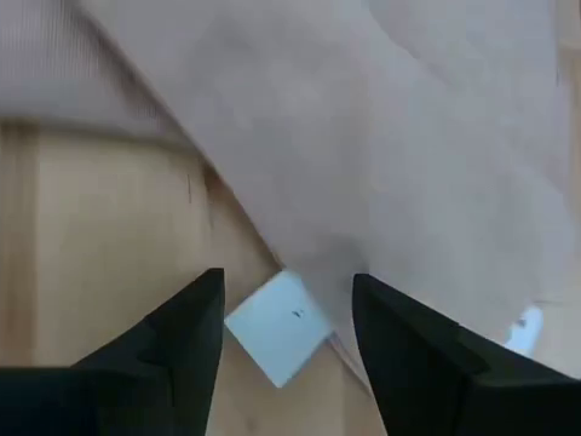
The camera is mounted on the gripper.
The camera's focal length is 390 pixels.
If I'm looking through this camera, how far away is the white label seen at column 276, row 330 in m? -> 0.115 m
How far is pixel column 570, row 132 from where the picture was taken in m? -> 0.177 m
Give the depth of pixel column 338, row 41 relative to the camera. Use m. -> 0.129 m
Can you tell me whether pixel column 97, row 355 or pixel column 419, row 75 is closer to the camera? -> pixel column 97, row 355
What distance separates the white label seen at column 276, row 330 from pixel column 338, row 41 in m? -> 0.093 m
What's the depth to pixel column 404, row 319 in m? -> 0.080 m
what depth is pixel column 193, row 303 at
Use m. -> 0.080 m
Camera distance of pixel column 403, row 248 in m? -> 0.134 m
